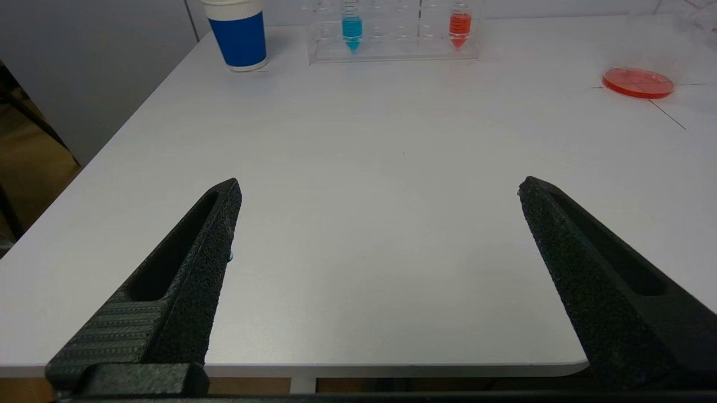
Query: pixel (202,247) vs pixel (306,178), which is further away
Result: Pixel (306,178).
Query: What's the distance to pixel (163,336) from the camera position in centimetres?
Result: The depth is 7.0 centimeters.
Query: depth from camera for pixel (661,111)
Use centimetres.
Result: The depth is 38.2 centimeters.
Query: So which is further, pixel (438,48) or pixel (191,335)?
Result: Pixel (438,48) is more distant.
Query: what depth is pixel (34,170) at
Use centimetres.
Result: Roughly 161.8 centimeters from the viewpoint.
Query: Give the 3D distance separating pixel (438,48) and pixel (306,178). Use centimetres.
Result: Straight line: 30.8 centimeters.
